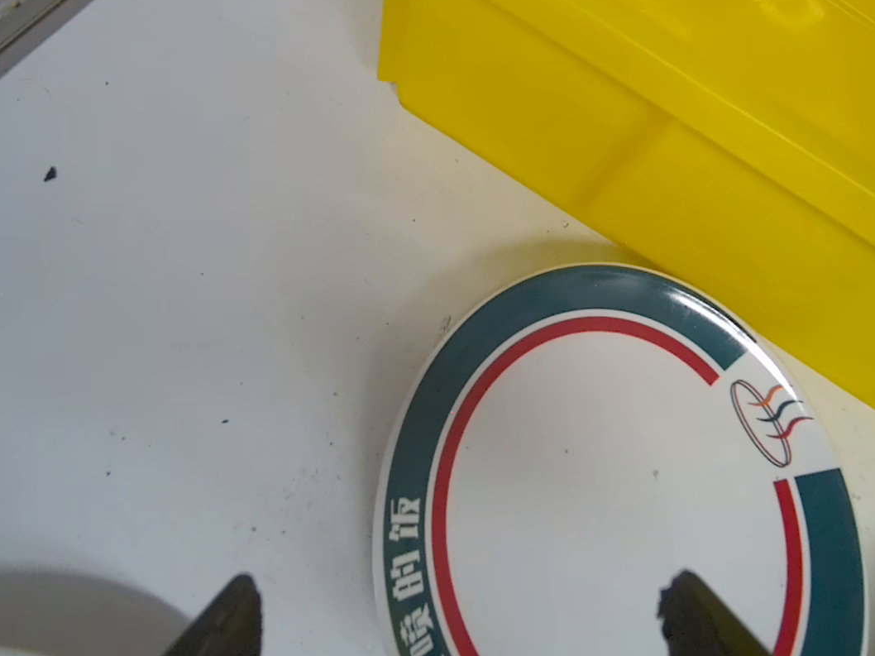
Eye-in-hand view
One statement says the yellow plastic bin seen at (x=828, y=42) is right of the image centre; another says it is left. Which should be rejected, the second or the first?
the second
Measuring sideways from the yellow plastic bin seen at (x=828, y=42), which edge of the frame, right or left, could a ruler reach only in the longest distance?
left
